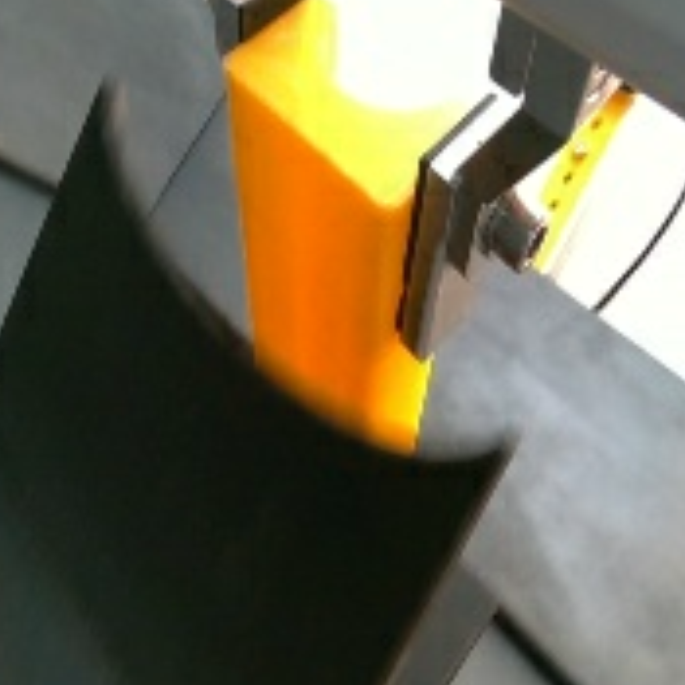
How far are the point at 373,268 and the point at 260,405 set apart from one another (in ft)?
0.097

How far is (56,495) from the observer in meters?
0.140

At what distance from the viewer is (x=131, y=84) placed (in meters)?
0.453

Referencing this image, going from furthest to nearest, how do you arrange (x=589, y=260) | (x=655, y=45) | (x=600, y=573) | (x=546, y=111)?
(x=589, y=260)
(x=600, y=573)
(x=546, y=111)
(x=655, y=45)

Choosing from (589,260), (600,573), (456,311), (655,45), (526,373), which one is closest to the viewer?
(655,45)

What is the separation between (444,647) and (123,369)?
113mm

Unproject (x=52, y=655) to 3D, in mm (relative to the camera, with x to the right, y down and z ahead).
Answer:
(-57, 46, 116)

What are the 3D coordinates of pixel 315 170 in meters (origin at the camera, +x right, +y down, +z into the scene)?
(-0.005, -0.024, 0.116)

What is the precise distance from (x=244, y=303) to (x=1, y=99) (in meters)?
0.173

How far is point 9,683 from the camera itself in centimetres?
10.5

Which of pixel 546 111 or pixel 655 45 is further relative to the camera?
pixel 546 111

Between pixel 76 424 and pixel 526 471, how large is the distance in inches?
10.86

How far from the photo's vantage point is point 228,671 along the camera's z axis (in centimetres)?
11.5

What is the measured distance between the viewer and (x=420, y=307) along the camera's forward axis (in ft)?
0.377

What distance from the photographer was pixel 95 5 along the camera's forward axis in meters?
0.428

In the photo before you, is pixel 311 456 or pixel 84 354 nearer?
pixel 311 456

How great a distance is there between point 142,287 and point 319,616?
68mm

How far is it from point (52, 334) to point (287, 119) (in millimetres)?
75

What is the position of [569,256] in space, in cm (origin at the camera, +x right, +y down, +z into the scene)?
(20.0, -5.7, 55.4)

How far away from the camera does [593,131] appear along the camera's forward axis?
1.696 ft

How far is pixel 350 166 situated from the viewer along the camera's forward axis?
11.2cm

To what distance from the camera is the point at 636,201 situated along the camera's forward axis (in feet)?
1.796

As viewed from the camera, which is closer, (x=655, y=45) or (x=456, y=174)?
(x=655, y=45)
